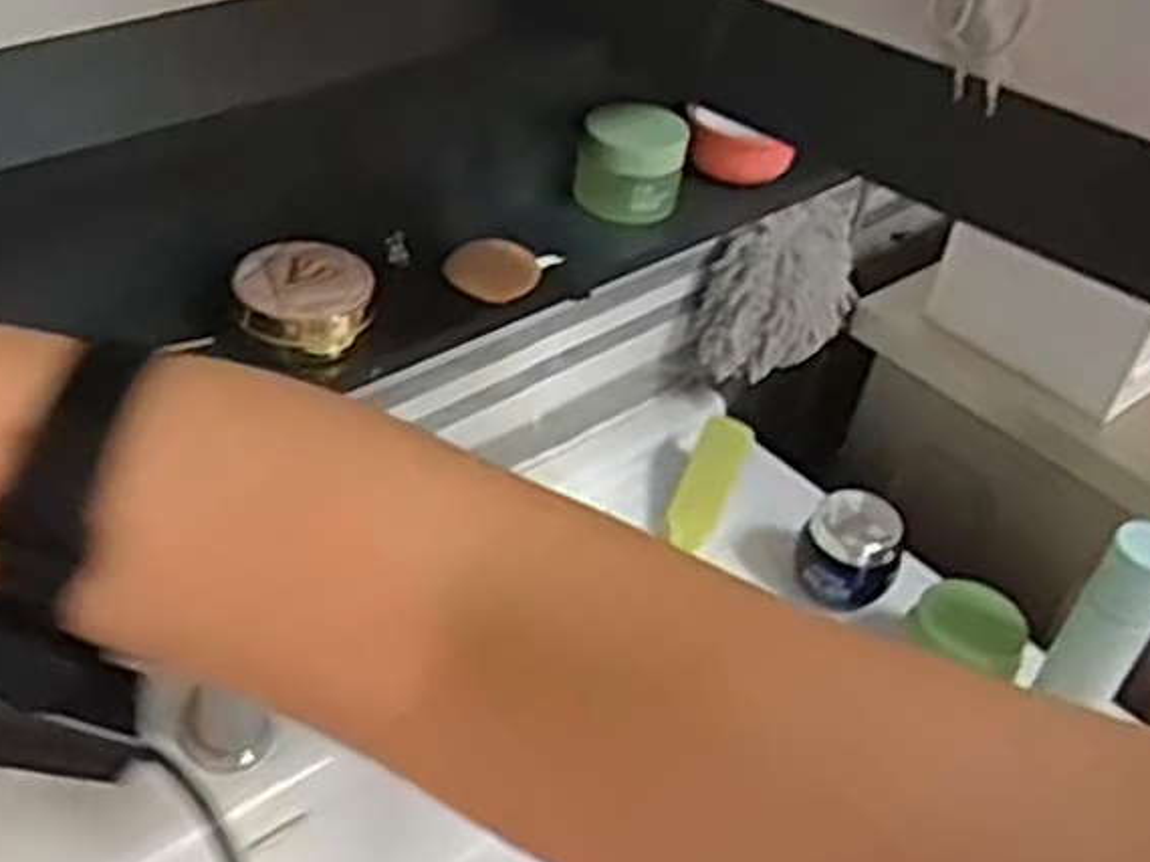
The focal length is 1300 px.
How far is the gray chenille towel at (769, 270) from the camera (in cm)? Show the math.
Opposite edges: (870, 185), (704, 378)
Actual size ≈ 19.2 cm
Apparent size = √((870 − 704)² + (378 − 185)²) = 255 px
Distance from the camera = focal length × actual size ÷ apparent size = 1300 × 19.2 ÷ 255 = 97.9 cm
